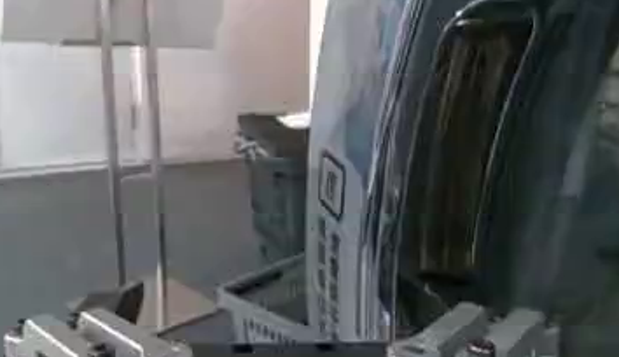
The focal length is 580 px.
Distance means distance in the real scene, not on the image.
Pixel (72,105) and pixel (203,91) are seventy-five centimetres apart.
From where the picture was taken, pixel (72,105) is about three hundred fifteen centimetres away.
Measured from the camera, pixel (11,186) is two hundred ninety-one centimetres away.
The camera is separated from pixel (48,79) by three hundred seven centimetres.
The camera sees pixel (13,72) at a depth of two hundred ninety-nine centimetres.
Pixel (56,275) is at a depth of one hundred sixty-nine centimetres.
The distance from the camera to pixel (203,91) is three hundred thirty-six centimetres.
